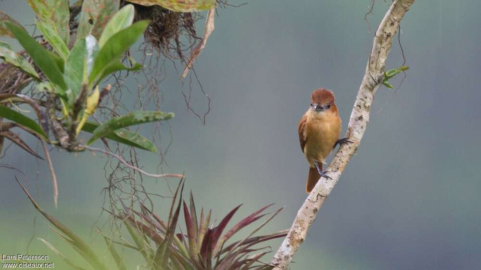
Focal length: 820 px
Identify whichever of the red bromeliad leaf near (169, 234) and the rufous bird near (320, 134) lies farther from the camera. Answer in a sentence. The rufous bird sits farther back.
